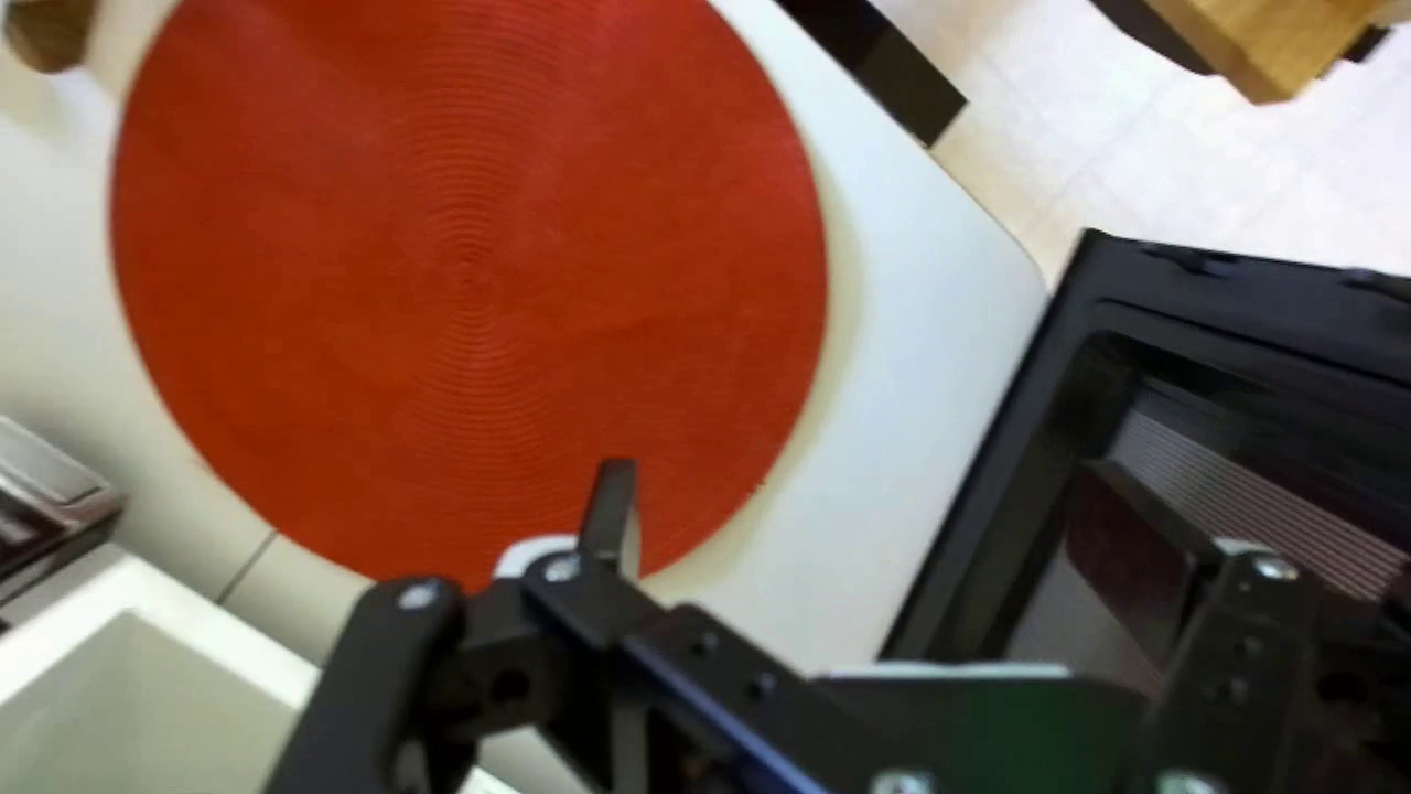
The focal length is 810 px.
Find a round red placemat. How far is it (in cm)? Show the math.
Pixel: (467, 224)
Edges: (121, 292), (825, 292)
Size in the image = 825 - 121 = 704 px
Actual size ≈ 37.4 cm
Depth = focal length * actual size / size in the image = 810 * 37.4 / 704 = 43.0 cm
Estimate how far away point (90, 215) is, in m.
0.422
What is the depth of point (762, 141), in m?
0.414
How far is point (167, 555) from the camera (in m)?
0.473
